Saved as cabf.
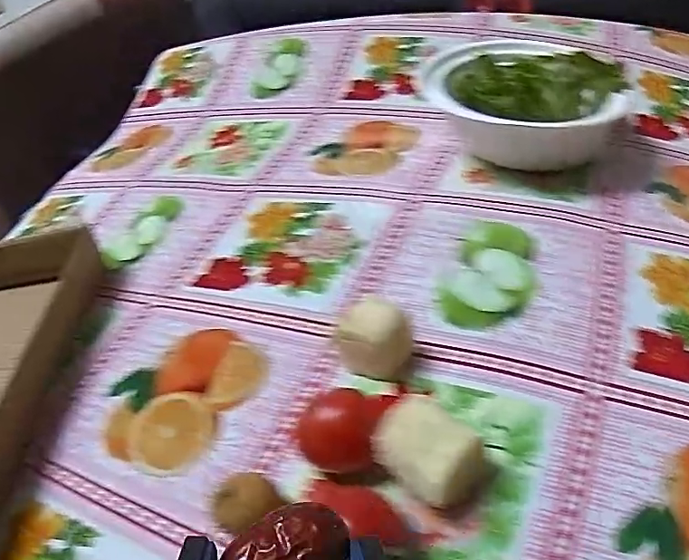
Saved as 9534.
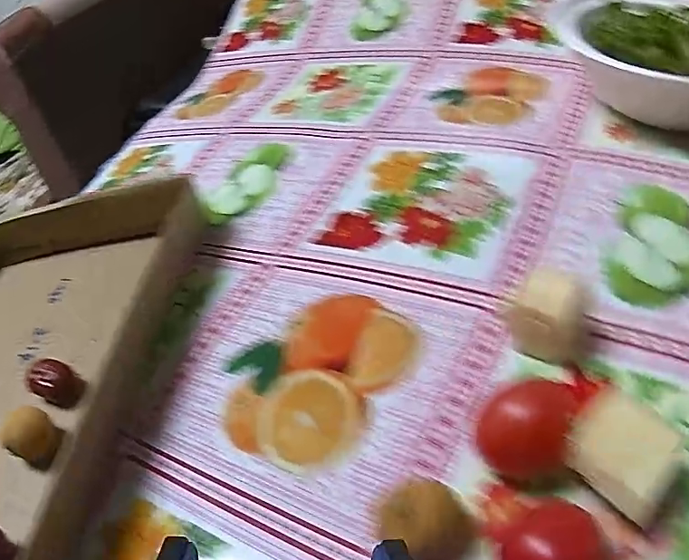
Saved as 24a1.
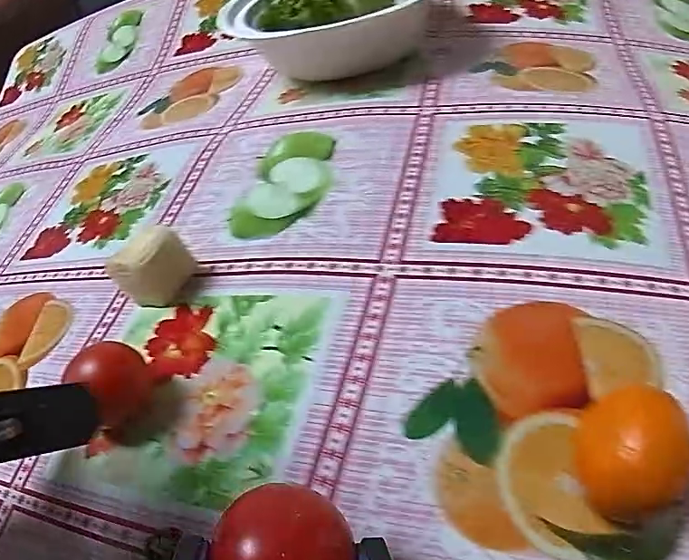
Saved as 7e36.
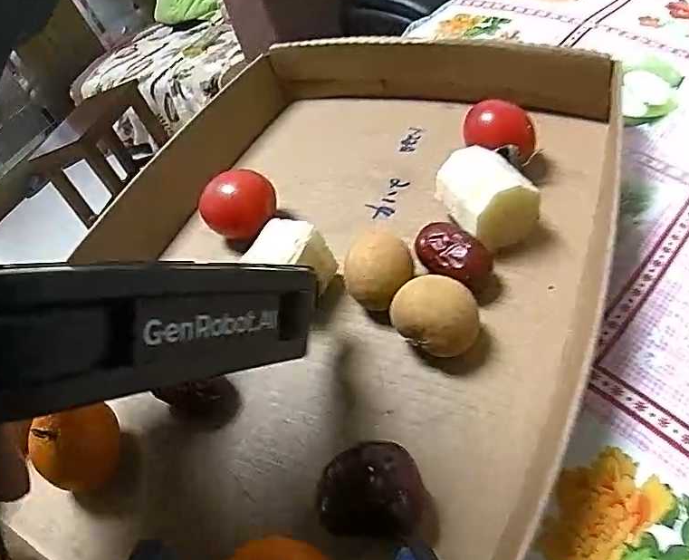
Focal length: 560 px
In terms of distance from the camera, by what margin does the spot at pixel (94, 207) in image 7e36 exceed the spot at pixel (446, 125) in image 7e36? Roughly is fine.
Approximately 70 in.
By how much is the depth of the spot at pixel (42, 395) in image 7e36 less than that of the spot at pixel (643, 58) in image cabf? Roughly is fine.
14 in.
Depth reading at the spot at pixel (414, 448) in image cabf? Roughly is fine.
Approximately 7 in.
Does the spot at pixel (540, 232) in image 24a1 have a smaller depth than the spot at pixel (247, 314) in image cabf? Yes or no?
Yes.
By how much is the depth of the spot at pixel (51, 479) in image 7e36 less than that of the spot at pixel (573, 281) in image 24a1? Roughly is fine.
1 in.
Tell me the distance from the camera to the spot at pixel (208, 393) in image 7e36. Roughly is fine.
Approximately 8 in.
